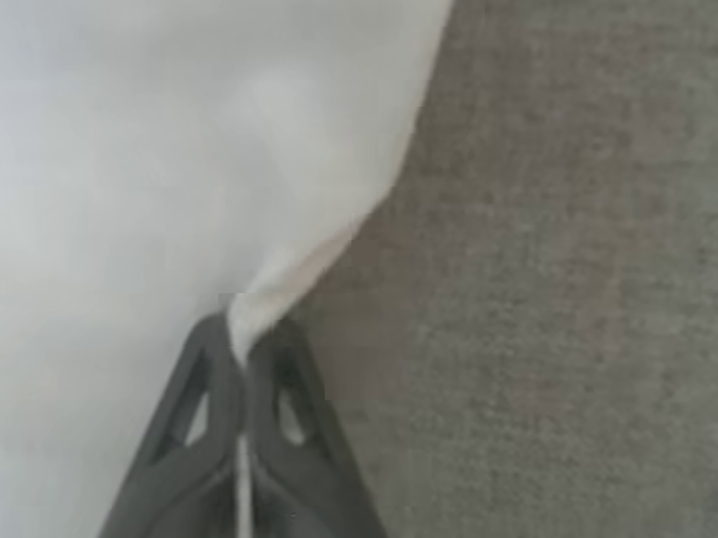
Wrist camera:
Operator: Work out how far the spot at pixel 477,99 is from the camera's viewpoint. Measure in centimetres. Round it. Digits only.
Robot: 9
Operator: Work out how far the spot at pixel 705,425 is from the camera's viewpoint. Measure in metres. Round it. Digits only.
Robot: 0.09
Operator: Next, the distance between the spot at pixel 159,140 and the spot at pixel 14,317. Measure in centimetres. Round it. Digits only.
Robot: 3
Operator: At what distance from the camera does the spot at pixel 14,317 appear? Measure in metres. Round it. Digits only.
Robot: 0.09
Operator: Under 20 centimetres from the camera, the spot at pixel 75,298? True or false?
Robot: True.
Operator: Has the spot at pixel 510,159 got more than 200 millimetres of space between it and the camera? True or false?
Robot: False.
